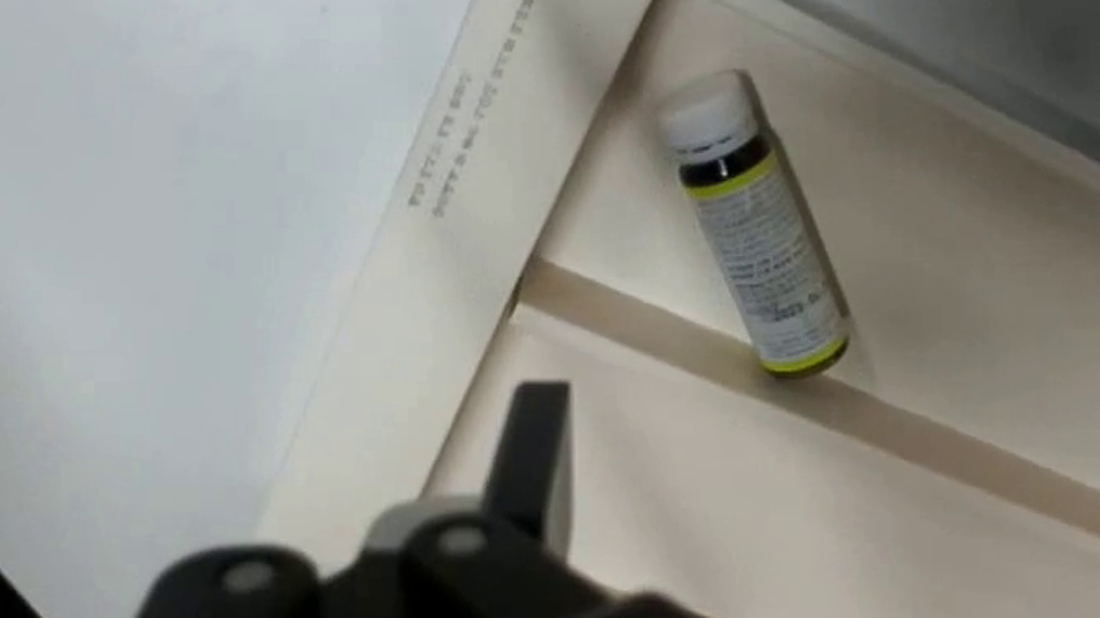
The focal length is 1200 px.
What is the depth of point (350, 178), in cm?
30.3
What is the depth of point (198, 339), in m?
0.318
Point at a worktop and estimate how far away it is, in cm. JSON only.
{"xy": [147, 13], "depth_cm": 28.3}
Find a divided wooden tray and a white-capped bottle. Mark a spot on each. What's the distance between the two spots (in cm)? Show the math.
Divided wooden tray: at (1012, 313), depth ≈ 33.0 cm
White-capped bottle: at (767, 250), depth ≈ 29.2 cm
Offset across the image ≈ 7.2 cm
Depth offset = 33.0 - 29.2 = 3.8 cm
Total distance = sqrt(offset across the image^2 + depth offset^2) = sqrt(7.2^2 + 3.8^2) = 8.1 cm
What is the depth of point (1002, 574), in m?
0.364
